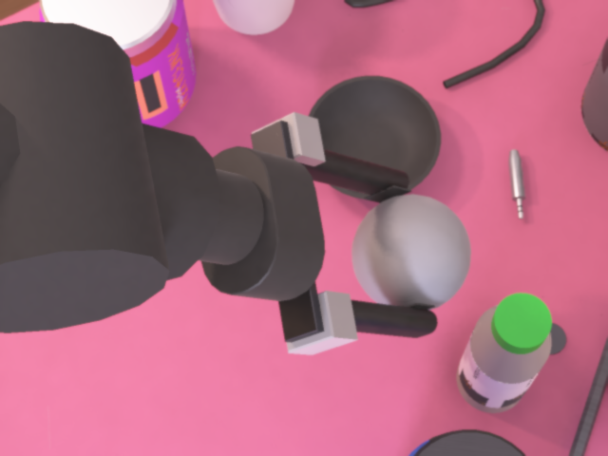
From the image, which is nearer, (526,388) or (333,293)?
(333,293)

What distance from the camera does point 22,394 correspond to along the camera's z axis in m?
0.783

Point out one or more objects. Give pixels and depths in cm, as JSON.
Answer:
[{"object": "bottle", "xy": [505, 352], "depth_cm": 67.9}, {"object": "bowl", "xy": [379, 125], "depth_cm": 84.1}]

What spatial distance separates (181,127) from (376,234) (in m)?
0.207

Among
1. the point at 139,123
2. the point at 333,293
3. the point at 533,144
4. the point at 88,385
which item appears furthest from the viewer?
the point at 533,144

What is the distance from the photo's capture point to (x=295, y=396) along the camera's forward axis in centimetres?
78.1

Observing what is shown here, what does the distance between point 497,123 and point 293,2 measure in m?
0.160

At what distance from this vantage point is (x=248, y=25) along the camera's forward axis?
2.801 feet

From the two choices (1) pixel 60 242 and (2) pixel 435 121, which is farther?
(2) pixel 435 121

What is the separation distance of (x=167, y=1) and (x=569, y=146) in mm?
282

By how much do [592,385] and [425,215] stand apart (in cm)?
17.4

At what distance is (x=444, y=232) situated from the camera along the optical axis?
2.259ft

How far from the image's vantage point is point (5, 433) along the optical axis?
77.4cm

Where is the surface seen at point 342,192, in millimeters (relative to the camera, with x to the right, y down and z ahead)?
(24, -22, 803)

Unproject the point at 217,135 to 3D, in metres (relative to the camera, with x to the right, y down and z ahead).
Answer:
(-0.057, -0.061, 0.844)

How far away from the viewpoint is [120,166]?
19.15 inches

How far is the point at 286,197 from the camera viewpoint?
0.597m

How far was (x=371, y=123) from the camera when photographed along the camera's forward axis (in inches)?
33.13
